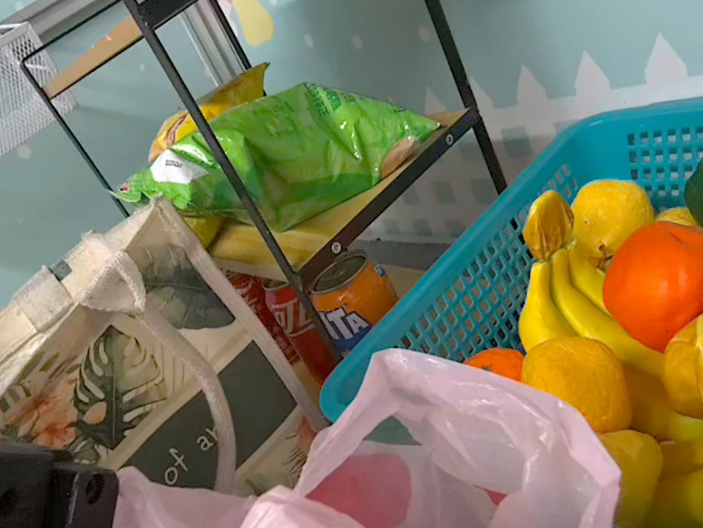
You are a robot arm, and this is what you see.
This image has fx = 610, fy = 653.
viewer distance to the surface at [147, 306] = 0.353 metres
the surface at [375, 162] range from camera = 0.459 metres
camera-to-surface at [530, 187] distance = 0.518 metres
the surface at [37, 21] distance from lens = 0.733 metres
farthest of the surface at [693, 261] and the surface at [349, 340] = The surface at [349, 340]
